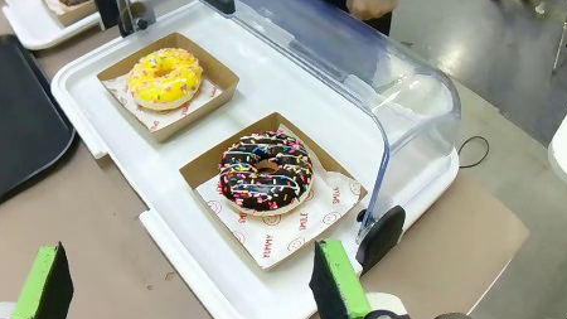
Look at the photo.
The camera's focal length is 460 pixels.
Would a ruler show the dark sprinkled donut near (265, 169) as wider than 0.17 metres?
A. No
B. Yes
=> A. No
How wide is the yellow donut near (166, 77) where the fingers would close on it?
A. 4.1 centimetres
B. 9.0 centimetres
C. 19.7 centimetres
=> B. 9.0 centimetres
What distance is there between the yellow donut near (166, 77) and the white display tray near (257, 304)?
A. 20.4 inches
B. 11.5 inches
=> B. 11.5 inches
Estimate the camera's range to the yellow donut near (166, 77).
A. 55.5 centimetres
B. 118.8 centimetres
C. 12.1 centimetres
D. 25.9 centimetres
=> A. 55.5 centimetres
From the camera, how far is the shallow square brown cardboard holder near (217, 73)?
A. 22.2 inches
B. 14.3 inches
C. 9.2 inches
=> A. 22.2 inches
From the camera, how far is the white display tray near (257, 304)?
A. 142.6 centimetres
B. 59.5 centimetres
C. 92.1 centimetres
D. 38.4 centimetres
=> D. 38.4 centimetres
